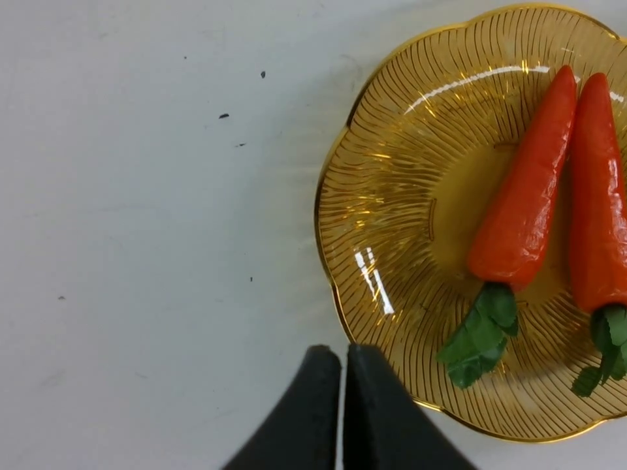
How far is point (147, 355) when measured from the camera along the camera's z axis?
36.9 centimetres

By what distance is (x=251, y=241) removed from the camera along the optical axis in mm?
375

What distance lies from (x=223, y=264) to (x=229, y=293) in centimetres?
1.9

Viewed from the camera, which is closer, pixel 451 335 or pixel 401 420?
pixel 401 420

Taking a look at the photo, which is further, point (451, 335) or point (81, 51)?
point (81, 51)

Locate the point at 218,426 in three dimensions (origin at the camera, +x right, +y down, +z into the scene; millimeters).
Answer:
(-59, 119, 367)

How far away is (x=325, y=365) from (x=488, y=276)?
25.8 cm

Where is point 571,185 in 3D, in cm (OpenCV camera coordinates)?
(15.8, -3.0, 36.0)

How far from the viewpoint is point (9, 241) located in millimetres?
372

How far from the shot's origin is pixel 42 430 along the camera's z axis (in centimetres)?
36.4

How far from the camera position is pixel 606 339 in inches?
13.07

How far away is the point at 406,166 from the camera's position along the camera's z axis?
371 millimetres

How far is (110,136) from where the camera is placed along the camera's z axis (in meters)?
0.378

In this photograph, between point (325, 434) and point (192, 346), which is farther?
point (192, 346)

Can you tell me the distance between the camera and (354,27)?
0.387 m

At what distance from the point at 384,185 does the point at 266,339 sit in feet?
0.401

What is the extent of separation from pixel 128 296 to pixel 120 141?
0.098m

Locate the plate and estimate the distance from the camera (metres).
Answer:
(400, 196), 0.372 metres
